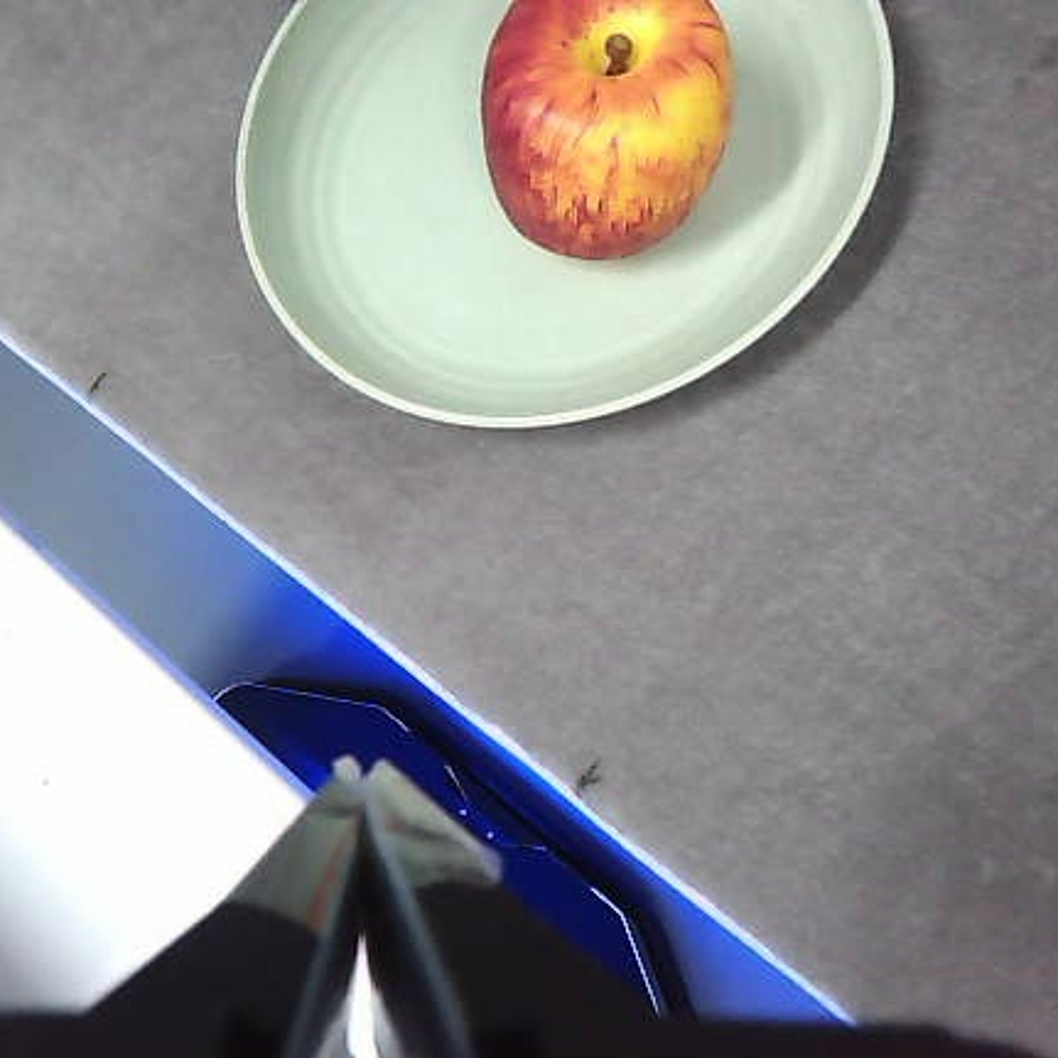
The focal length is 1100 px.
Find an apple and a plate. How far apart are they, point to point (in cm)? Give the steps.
Apple: pixel (605, 119), depth ≈ 28.7 cm
Plate: pixel (396, 246), depth ≈ 37.2 cm
Offset across the image ≈ 5.2 cm
Depth offset = 37.2 - 28.7 = 8.5 cm
Distance = √(offset across the image² + depth offset²) = √(5.2² + 8.5²) = 10.0 cm
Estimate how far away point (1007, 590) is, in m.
0.298
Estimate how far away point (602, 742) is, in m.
0.319
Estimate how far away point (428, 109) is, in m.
0.381
